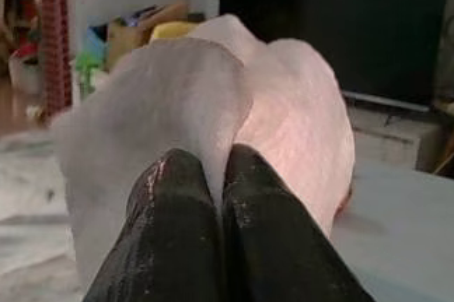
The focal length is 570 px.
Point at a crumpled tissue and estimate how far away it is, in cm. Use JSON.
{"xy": [189, 118], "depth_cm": 10.0}
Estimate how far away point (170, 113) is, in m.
0.107
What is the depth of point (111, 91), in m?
0.128
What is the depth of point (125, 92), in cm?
12.4
